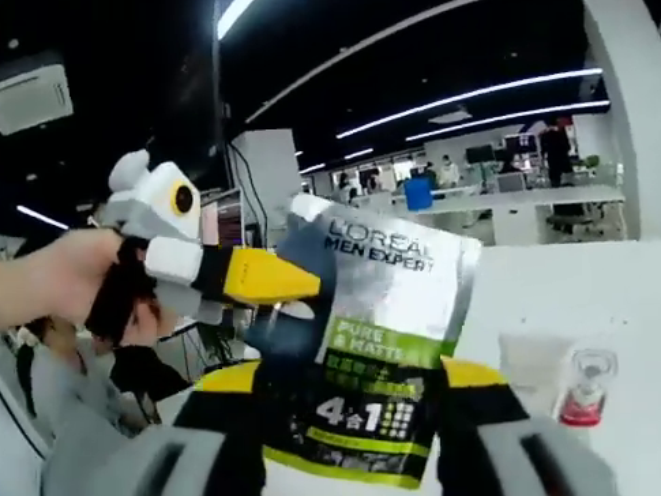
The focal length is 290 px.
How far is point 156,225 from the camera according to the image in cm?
17.6

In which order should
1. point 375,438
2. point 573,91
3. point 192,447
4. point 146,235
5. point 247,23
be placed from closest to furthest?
1. point 192,447
2. point 375,438
3. point 146,235
4. point 247,23
5. point 573,91

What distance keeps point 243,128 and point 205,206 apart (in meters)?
4.348

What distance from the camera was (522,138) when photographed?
3.727m

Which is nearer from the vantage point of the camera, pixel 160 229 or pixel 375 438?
pixel 375 438

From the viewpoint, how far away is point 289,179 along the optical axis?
4.816 m

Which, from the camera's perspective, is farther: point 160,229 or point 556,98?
point 556,98

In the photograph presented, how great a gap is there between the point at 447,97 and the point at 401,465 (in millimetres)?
5215

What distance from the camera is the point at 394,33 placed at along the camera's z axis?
2.347 metres

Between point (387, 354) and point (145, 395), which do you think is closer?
point (387, 354)

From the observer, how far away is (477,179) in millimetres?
4645

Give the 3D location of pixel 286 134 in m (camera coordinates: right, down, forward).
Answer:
(-0.821, -2.072, 4.916)

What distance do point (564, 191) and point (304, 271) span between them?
3022 mm

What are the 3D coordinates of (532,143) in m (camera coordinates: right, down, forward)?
(3.256, -1.684, 3.578)

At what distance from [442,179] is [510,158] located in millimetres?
1328

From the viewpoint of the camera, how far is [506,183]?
116.74 inches

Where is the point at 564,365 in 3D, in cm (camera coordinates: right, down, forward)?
(16.4, 8.7, 13.9)

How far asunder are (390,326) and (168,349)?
5.281 ft

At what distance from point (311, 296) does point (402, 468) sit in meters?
0.109

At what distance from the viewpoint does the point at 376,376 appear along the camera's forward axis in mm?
136

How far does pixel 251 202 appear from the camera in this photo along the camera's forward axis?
4466 millimetres

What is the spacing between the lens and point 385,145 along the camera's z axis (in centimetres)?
556.8

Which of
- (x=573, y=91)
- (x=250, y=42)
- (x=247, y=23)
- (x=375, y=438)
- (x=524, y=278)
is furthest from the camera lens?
(x=573, y=91)
